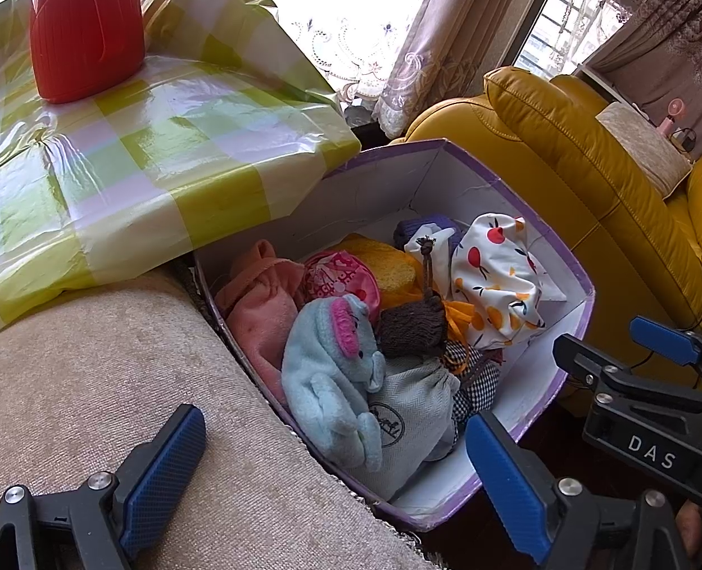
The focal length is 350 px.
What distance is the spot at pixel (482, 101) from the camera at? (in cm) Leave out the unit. 54.5
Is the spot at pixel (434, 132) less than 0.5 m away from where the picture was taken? No
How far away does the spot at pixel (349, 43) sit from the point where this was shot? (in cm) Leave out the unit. 96.9
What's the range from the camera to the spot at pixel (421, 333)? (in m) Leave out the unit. 0.227
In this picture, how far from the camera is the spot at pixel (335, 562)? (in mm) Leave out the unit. 83
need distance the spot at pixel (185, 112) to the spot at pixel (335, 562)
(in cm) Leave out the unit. 31.0
